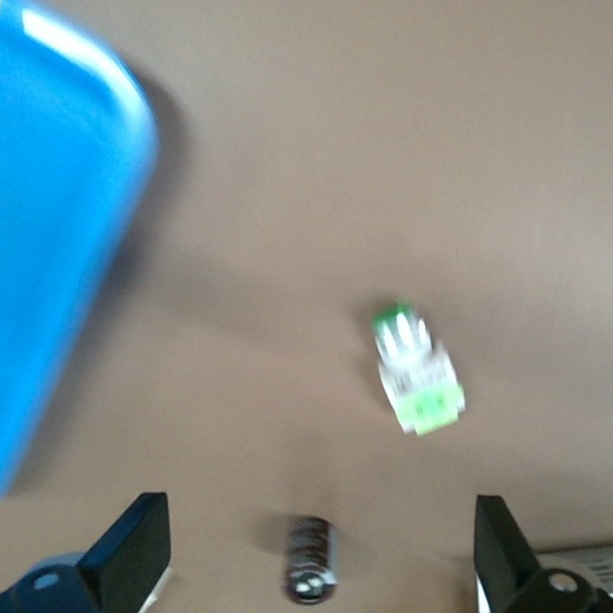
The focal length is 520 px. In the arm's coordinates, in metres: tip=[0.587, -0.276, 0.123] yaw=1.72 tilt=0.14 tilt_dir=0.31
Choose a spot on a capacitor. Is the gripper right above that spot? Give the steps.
Capacitor: pixel (310, 560)
Going straight down, the gripper lands at: (330, 384)
Error right in the image ≈ -0.013 m
Error up in the image ≈ -0.089 m
Image right, in the arm's axes = (cos(yaw), sin(yaw)) = (cos(1.72), sin(1.72)) = (-0.149, 0.989)
Image up, in the arm's axes = (-sin(yaw), cos(yaw)) = (-0.989, -0.149)
Move = error right * image right + error up * image up = -0.013 * (-0.149, 0.989) + (-0.089) * (-0.989, -0.149) = (0.090, 0.000) m
Target = tip + move = (0.587, -0.276) + (0.090, 0.000) = (0.677, -0.276) m
Length of the move = sqrt(0.090^2 + 0.000^2) = 0.090 m
Lined up (within 0.02 m)? 0.090 >= 0.02, so no
